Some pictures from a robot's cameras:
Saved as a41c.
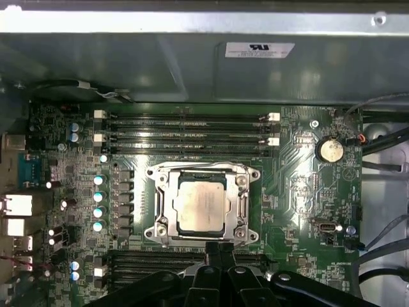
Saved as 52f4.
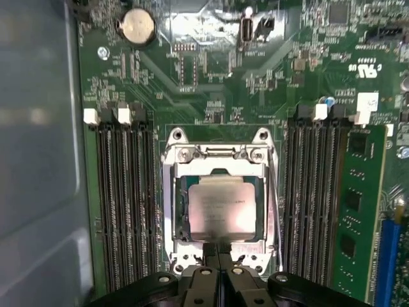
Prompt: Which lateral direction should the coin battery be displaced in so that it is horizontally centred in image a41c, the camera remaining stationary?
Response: left

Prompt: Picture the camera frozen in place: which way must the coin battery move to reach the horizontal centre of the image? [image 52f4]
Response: right

